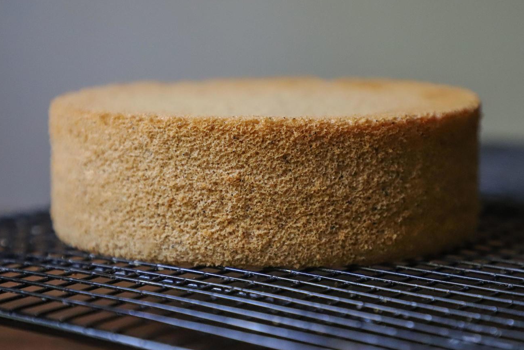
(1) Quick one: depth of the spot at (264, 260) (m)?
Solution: 0.437 m
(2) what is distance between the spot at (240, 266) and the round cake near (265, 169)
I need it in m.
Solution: 0.045 m
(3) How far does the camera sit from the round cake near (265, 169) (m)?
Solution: 0.429 m
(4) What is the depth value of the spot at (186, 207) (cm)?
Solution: 43.8 cm
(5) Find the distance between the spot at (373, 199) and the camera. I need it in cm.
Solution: 43.9 cm
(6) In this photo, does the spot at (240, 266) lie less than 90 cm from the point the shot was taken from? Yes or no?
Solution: Yes
